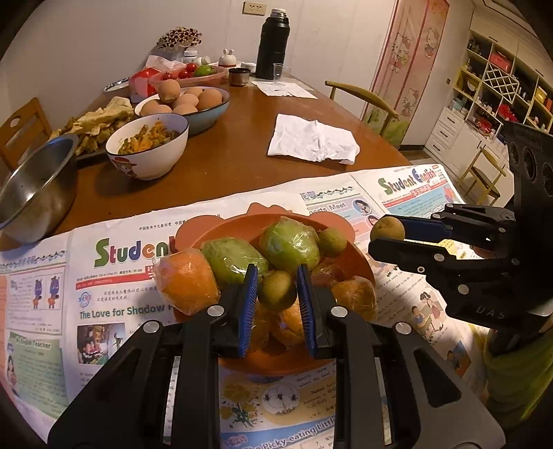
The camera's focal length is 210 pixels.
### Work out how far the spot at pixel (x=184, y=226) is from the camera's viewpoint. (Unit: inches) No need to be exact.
7 in

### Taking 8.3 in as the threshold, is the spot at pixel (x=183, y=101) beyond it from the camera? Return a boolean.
True

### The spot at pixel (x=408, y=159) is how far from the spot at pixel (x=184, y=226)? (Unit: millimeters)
2630 mm

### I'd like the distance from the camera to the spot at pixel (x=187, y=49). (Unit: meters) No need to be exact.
0.63 m

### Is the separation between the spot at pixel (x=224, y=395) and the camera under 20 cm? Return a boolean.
True

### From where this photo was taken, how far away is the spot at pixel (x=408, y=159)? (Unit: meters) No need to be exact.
2.09 m

